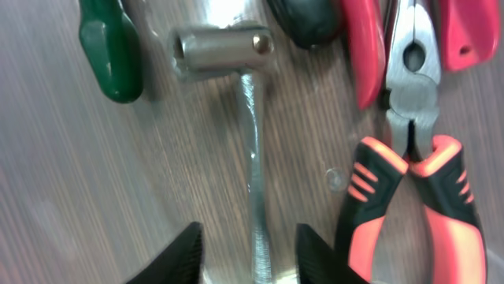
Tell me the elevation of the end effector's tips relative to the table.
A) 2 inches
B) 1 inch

B

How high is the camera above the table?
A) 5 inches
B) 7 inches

A

